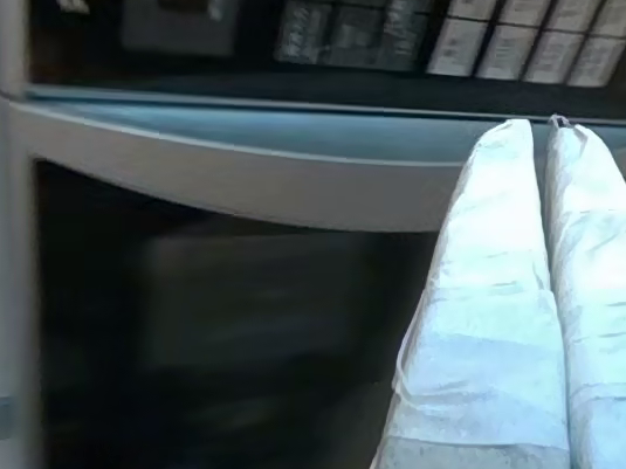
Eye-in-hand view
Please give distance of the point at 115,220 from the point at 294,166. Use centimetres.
7.2 centimetres
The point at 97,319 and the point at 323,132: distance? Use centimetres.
12.2 centimetres
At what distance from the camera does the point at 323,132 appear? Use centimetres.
23.0 centimetres
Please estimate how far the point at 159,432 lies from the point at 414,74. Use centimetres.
20.8 centimetres
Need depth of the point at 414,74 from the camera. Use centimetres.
23.7 centimetres
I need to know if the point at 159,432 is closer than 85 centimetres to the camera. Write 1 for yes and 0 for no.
1
